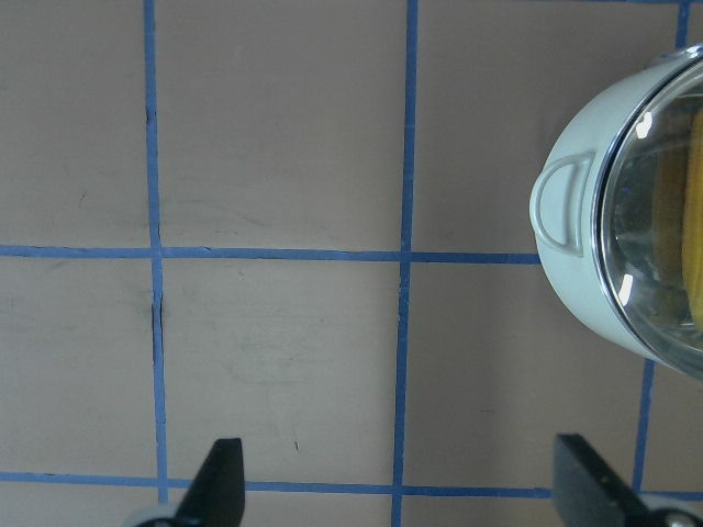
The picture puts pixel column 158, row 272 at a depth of 488 millimetres.
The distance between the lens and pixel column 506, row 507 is 511 millimetres.
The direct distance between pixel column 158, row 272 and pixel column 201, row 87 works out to 179 millimetres.
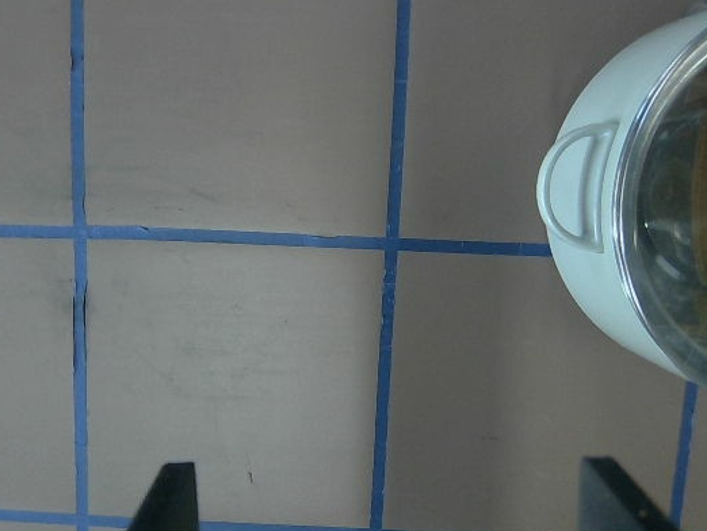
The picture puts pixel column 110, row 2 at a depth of 449 millimetres.
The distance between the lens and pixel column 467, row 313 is 486 millimetres.
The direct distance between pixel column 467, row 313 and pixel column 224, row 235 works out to 196 millimetres.
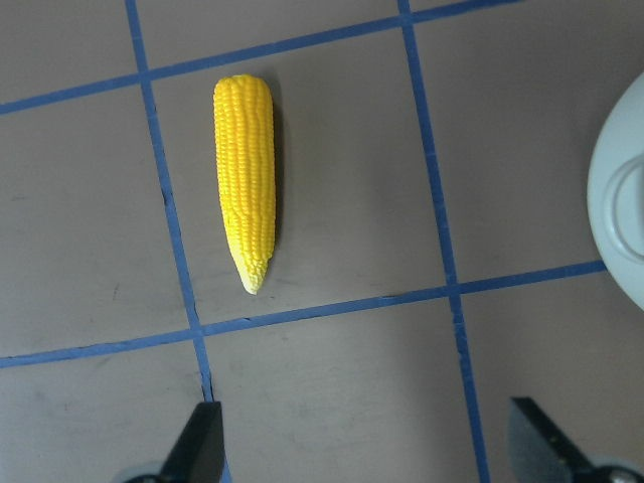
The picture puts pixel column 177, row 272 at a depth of 433 millimetres.
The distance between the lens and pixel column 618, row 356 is 404 millimetres.
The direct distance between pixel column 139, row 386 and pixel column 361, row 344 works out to 216 millimetres.
